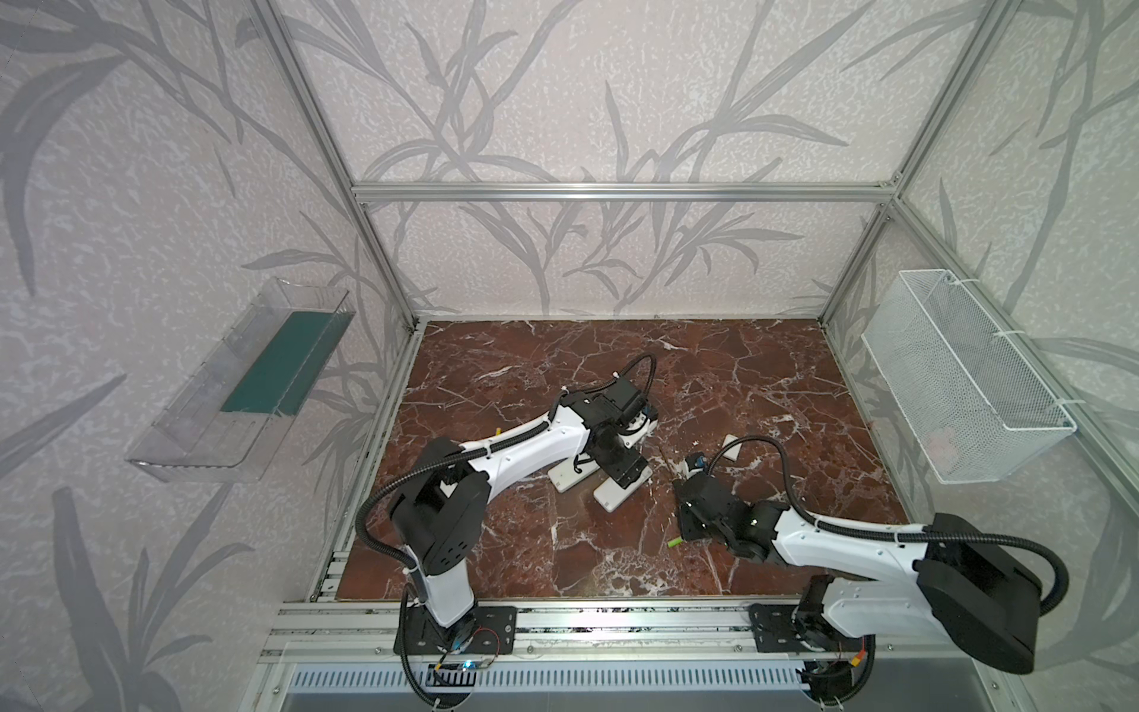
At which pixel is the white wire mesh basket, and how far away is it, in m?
(969, 415), 0.789 m
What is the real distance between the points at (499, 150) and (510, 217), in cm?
15.8
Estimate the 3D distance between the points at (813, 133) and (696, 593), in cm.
93.7
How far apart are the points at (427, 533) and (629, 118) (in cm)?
82.0
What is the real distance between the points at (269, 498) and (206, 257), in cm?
41.2
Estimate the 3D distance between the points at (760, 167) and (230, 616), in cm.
127.1
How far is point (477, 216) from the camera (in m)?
1.041
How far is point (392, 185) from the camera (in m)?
0.966
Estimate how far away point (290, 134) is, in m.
0.810
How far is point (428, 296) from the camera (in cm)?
123.4
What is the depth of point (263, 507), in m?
0.752
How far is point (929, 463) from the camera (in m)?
0.749
